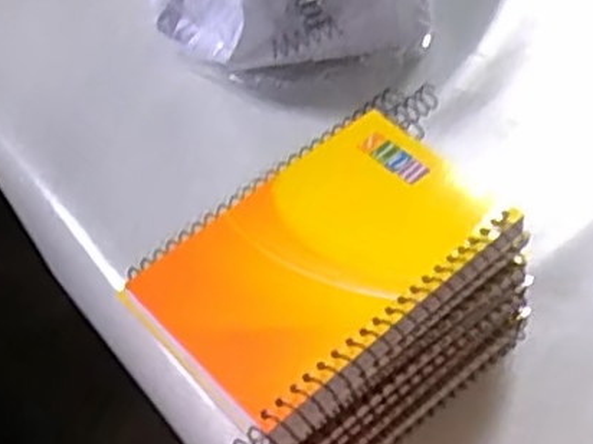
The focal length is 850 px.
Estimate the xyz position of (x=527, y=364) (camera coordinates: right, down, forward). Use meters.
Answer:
(0.103, 0.064, 0.382)

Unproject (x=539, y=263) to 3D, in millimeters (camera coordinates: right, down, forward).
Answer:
(119, 20, 419)

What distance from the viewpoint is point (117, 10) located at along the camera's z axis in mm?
548

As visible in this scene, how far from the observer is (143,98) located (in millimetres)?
509

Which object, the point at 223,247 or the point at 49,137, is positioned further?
the point at 49,137

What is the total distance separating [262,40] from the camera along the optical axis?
47.1 centimetres

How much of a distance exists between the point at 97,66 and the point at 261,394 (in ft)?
1.018

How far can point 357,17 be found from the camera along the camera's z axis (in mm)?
463

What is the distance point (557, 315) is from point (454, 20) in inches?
9.33

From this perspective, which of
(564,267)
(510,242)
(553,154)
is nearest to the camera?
(510,242)

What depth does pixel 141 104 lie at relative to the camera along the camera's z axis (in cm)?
50.7

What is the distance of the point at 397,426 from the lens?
1.116ft

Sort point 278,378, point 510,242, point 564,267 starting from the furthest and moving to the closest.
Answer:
point 564,267, point 510,242, point 278,378

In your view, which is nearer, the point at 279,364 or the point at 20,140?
the point at 279,364

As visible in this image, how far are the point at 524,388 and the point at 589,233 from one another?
97mm

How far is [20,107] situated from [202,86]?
0.109 metres

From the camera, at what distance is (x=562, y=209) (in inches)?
17.17

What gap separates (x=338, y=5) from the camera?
18.04 inches

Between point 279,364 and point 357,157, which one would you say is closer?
point 279,364

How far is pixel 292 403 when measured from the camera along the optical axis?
0.278m

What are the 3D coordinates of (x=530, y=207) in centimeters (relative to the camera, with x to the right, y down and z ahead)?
(12.0, -0.7, 43.6)

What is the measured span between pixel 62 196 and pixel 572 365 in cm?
28.2

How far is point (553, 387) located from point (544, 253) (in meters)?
0.075
